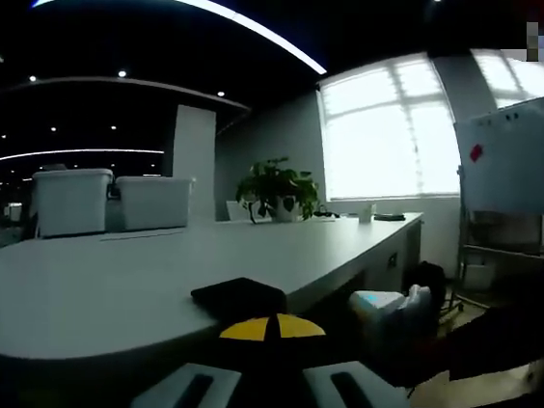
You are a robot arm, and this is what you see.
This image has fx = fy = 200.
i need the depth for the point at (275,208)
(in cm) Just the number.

101.6

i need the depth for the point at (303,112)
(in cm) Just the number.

306.7

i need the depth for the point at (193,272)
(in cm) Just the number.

20.0

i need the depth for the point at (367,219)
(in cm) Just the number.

76.2

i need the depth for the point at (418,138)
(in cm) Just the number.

179.3

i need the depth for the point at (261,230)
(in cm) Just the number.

65.4

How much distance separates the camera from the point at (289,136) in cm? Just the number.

326.7

